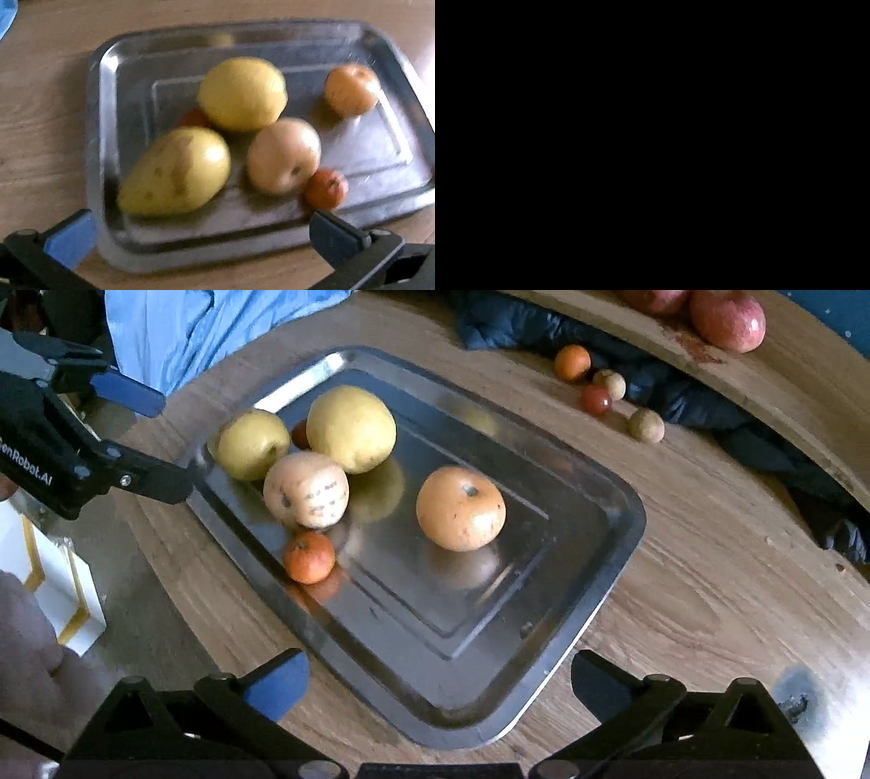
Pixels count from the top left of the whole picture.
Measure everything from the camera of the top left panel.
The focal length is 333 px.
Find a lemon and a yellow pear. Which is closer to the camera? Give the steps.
Lemon: pixel (242, 94), depth ≈ 22.0 cm
Yellow pear: pixel (175, 171), depth ≈ 18.7 cm
Comparison: 18.7 < 22.0
Closer to the camera: yellow pear
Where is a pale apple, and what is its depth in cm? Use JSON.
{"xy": [284, 155], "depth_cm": 20.4}
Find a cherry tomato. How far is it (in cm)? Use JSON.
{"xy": [194, 117], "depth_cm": 23.9}
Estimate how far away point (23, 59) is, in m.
0.29
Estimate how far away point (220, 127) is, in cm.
25.0
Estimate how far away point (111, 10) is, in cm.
32.8
